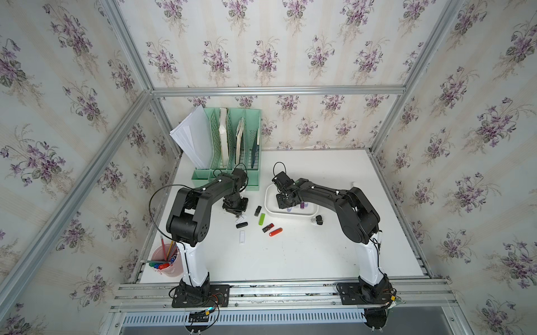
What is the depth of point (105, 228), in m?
0.722
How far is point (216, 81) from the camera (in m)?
0.958
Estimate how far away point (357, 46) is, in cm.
85.9
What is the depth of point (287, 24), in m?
0.799
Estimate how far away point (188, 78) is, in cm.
93.2
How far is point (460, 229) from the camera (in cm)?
73.3
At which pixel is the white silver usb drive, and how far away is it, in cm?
(230, 229), 91.3 cm
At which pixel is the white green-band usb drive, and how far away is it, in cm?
(260, 244), 87.1 cm
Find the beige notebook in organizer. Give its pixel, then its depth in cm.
(240, 130), 102.0 cm
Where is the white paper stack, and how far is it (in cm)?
(194, 134), 96.6 cm
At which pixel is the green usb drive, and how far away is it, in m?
(261, 219), 0.935 m
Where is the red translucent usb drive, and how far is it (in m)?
(279, 230), 0.915 m
